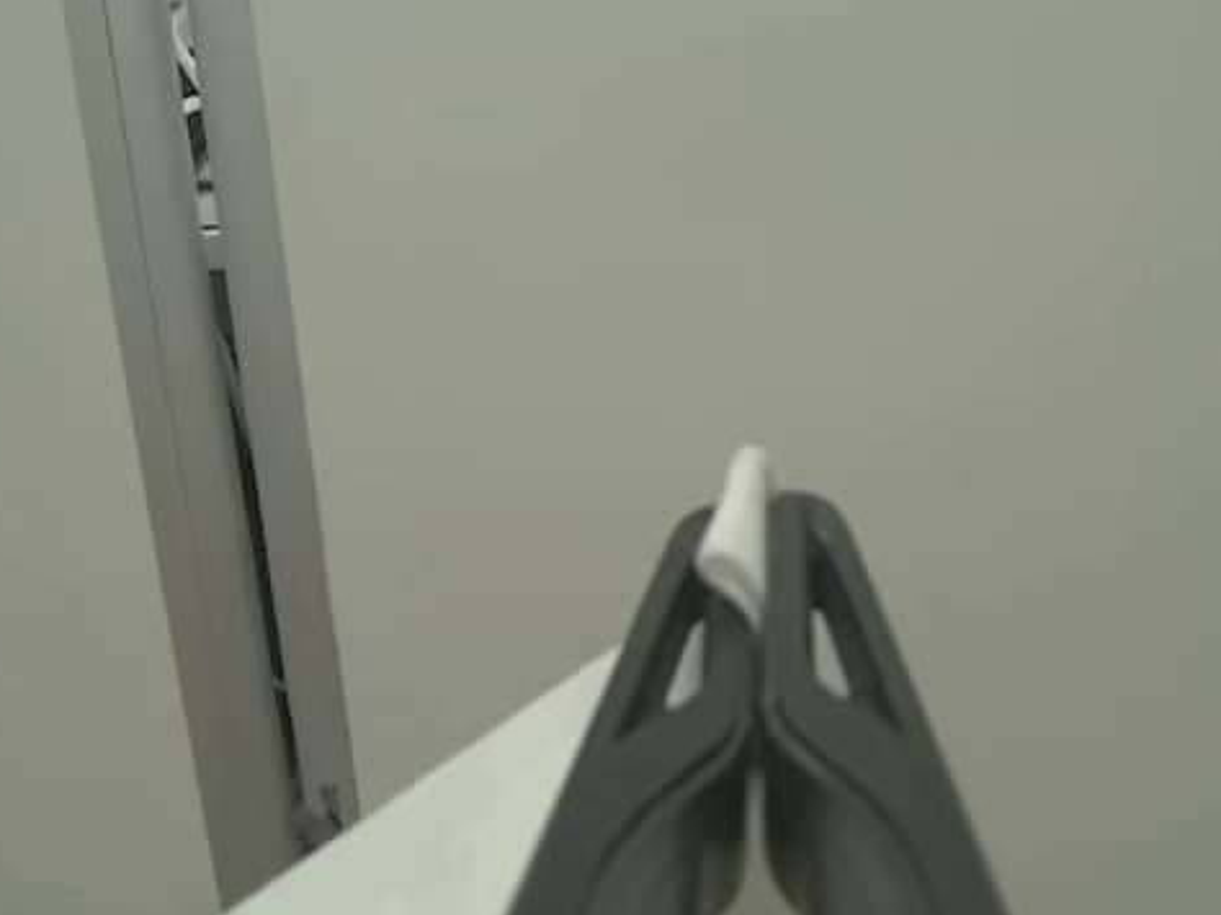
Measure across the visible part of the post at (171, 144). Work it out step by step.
Actual size ≈ 7.0 cm
Edges: (91, 155), (267, 132)
Apparent size = √((267 - 91)² + (155 - 132)²) = 177 px
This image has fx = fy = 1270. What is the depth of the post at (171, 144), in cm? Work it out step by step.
Distance from the camera = focal length × actual size / apparent size = 1270 × 7.0 / 177 = 50.2 cm
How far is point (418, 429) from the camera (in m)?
0.522
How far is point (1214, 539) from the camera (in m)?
0.484
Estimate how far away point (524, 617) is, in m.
0.532
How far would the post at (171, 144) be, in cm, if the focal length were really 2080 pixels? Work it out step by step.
Distance from the camera = focal length × actual size / apparent size = 2080 × 7.0 / 177 = 82.3 cm
